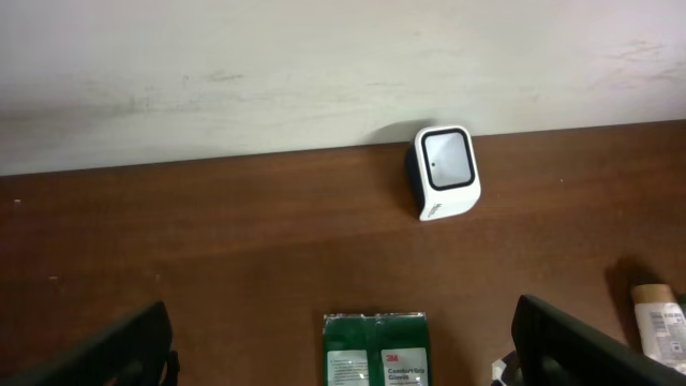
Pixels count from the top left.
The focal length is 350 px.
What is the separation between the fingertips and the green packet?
It measures 40cm.
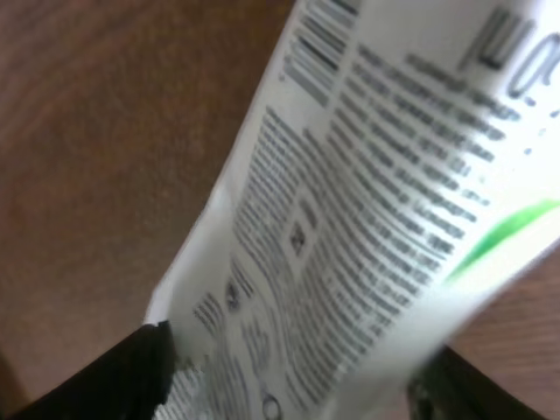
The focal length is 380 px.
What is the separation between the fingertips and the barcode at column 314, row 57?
It measures 7cm.
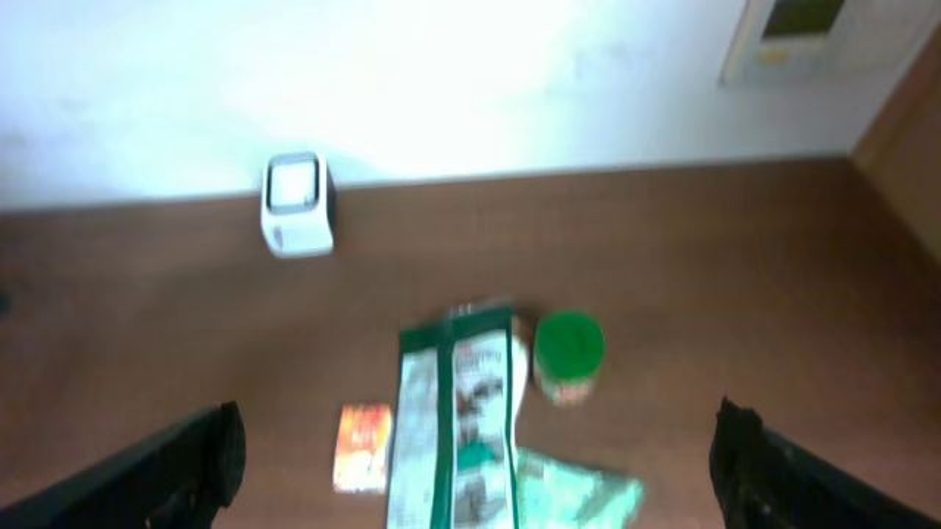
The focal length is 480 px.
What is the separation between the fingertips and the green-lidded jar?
It measures 38cm.
